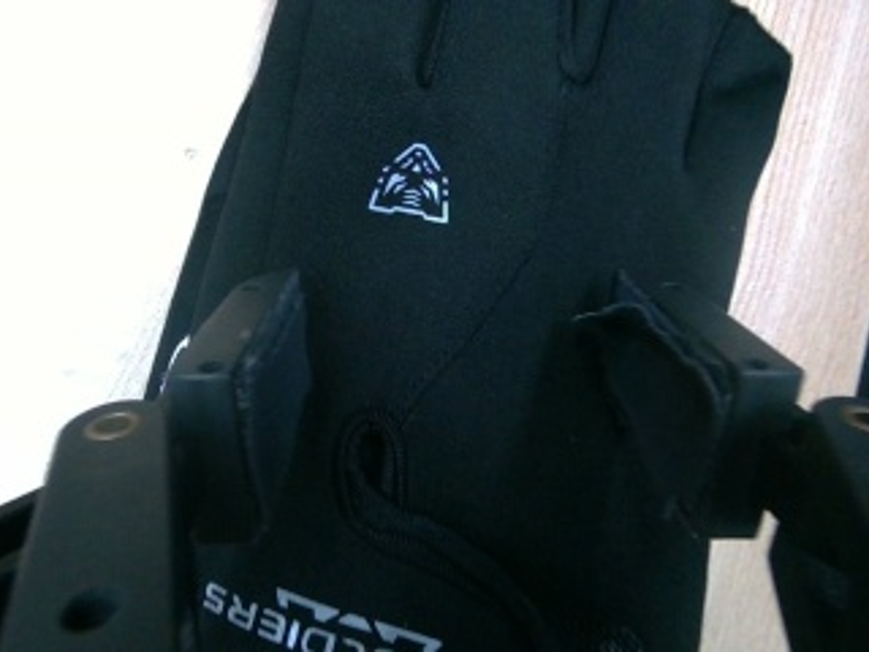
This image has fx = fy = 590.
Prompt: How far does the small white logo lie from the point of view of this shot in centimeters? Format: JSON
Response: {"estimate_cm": 9.6}

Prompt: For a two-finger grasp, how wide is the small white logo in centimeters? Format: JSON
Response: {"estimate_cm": 1.1}

